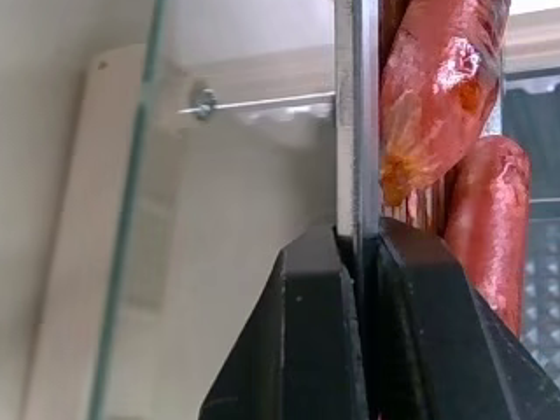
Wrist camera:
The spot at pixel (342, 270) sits 77 millimeters from the camera.
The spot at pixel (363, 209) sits 85 millimeters from the camera.
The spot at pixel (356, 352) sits 66 millimeters from the camera.
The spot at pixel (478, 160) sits 141 millimeters from the camera.
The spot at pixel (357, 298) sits 82 millimeters from the camera.
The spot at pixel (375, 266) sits 85 millimeters from the camera.
